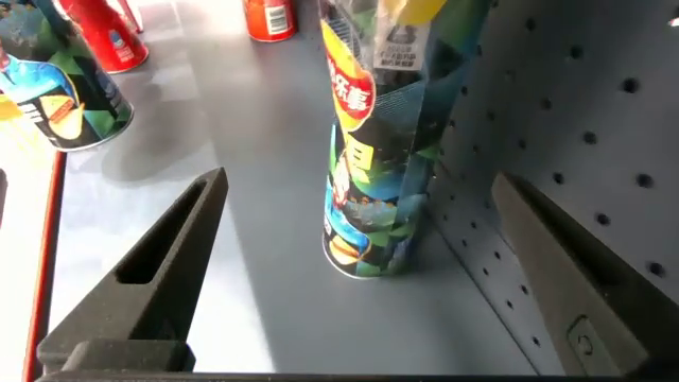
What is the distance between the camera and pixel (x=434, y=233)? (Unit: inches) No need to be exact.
12 inches.

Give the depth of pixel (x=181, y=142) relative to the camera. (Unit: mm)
368 millimeters.

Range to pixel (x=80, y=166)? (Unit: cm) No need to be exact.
34 centimeters.

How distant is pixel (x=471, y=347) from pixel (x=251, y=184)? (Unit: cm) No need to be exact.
23 centimeters.

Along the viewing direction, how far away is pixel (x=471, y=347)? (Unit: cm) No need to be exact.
25 centimeters.

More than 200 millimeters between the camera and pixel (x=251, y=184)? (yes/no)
Yes.

